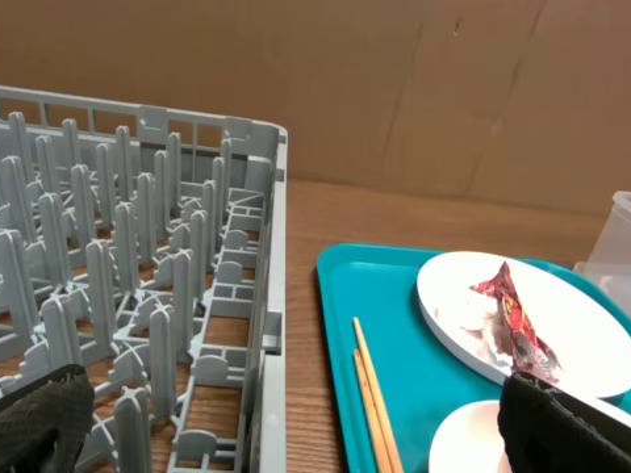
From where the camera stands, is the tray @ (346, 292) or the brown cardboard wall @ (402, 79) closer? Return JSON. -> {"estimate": "tray"}
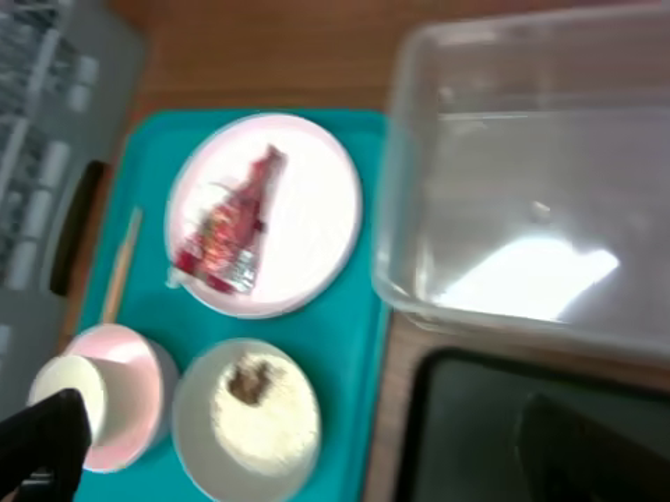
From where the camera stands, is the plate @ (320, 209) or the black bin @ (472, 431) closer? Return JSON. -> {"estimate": "black bin"}
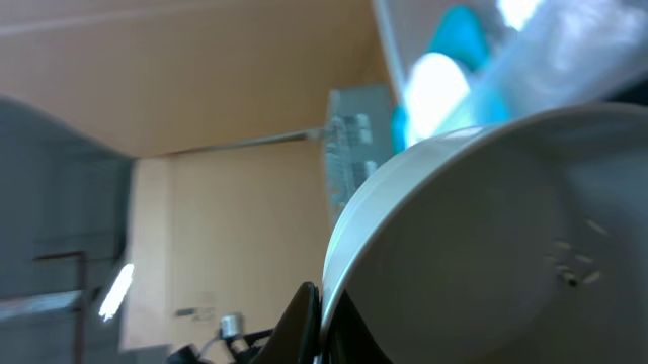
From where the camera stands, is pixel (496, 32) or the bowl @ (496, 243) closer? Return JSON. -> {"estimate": "bowl @ (496, 243)"}
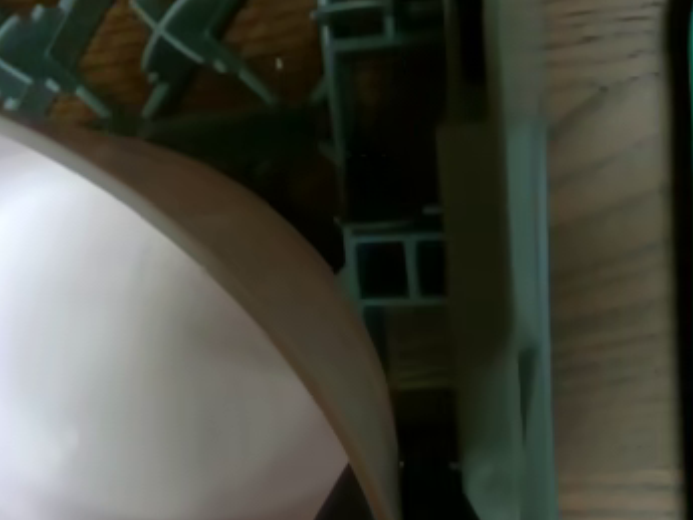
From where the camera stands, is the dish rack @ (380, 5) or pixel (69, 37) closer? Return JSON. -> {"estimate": "dish rack @ (380, 5)"}
